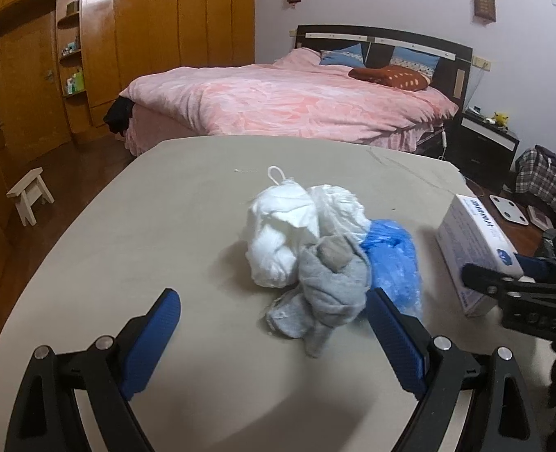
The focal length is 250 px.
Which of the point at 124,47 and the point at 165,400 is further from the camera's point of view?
the point at 124,47

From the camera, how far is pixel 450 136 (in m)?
1.489

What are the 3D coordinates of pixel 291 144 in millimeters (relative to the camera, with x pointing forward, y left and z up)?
(407, -23, 137)

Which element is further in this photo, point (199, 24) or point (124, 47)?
point (199, 24)

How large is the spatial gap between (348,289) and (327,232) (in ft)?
0.147

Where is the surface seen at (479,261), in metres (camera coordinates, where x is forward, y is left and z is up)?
(0.150, -0.160, -0.028)

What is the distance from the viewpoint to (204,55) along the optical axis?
2608 mm

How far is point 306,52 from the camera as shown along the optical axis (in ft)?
7.018

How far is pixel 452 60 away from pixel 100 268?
243.5cm

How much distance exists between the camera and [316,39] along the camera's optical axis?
2.232 m

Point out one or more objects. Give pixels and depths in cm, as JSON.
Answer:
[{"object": "blue bag", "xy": [395, 264], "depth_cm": 15.8}, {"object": "white wad", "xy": [284, 231], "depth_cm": 14.6}, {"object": "box", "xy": [473, 244], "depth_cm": 16.3}, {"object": "table", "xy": [116, 252], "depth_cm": 21.1}, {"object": "gray sock", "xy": [329, 285], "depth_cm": 13.1}]

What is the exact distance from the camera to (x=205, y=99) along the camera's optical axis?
59.8 centimetres

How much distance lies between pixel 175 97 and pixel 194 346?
787 millimetres

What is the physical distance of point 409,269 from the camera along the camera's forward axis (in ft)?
0.517

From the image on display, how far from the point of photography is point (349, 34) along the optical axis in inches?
76.56

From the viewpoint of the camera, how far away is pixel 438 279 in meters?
0.189

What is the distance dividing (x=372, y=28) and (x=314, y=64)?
74.1 cm

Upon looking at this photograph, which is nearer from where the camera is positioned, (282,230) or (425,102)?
(282,230)
